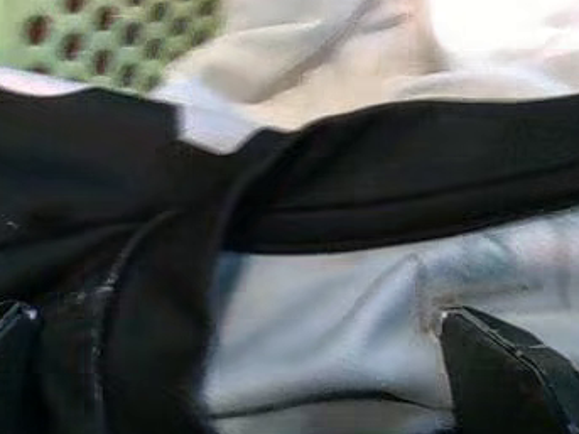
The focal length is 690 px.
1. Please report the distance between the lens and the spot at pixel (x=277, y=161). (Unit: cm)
Around 11.8cm.
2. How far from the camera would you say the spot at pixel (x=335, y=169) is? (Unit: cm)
The spot at pixel (x=335, y=169) sits about 12.2cm away.
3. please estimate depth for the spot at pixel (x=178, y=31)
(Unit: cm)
Its depth is about 19.7cm.
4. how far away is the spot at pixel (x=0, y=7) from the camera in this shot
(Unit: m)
I'd say 0.148m.
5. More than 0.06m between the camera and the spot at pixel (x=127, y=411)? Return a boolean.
true
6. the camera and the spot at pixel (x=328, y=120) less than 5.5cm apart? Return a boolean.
false
